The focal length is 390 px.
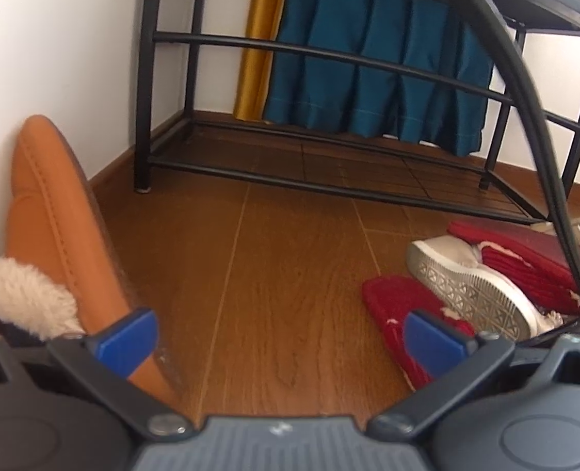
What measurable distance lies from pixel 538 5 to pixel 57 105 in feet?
2.349

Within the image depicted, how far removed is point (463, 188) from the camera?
2.944 feet

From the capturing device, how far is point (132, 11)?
0.458 meters

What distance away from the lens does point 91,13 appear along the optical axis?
0.353m

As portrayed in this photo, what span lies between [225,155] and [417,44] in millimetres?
514

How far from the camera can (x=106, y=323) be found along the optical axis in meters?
0.229

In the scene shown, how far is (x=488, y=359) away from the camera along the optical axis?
0.082 meters

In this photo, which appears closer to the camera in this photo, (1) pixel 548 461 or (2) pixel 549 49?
(1) pixel 548 461

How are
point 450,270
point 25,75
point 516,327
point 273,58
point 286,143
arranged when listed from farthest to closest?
point 286,143 → point 273,58 → point 450,270 → point 516,327 → point 25,75

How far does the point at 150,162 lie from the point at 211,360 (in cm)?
37.6

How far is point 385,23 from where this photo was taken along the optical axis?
75.7 cm

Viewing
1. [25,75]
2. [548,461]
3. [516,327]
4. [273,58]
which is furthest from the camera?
[273,58]

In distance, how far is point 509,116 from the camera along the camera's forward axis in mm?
913

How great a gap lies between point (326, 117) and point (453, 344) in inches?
31.60

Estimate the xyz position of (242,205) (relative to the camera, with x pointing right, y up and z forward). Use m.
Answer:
(-0.077, 0.049, 0.627)

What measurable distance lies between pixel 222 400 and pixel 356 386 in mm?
122

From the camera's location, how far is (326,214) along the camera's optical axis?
0.649m

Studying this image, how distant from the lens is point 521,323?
0.319m

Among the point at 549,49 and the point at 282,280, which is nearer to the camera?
the point at 282,280

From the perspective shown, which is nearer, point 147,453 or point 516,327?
point 147,453

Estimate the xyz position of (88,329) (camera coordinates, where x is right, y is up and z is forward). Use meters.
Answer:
(-0.134, -0.065, 0.227)

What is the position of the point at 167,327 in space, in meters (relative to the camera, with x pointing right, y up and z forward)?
(-0.121, -0.092, 0.360)

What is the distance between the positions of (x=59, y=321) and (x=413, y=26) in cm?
87.4
